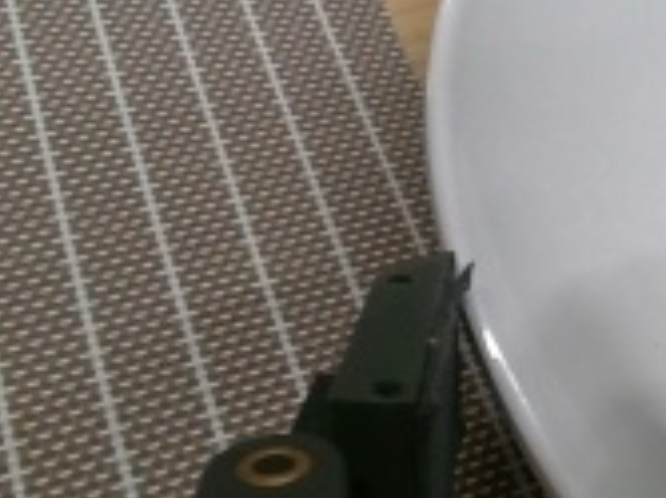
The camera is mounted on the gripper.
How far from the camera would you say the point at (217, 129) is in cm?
around 15.2cm

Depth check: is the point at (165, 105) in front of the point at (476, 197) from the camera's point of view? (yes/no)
no

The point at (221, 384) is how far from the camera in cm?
around 12.9cm

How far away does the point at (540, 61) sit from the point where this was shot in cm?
around 13.3cm

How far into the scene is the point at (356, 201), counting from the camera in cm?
around 14.7cm

